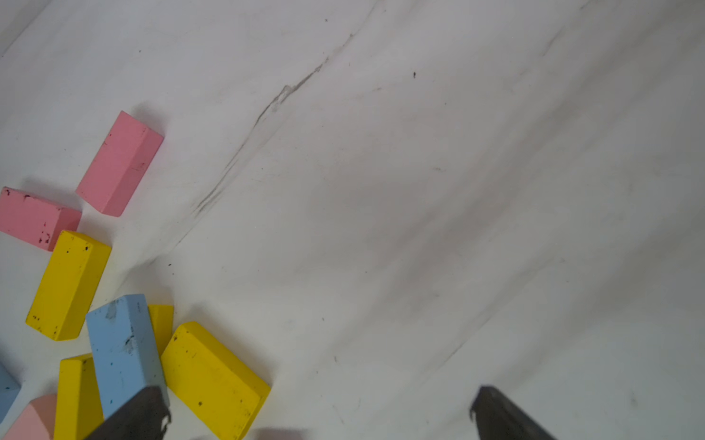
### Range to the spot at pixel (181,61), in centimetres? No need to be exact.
About 22 centimetres from the camera.

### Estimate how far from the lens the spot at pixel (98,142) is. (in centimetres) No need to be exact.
Looks like 21 centimetres.

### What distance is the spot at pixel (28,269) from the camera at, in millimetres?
Roughly 204 millimetres.

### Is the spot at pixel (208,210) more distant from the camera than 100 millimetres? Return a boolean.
True

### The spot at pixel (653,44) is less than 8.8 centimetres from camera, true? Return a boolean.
False

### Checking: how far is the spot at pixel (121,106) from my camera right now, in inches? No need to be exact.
Approximately 9 inches.

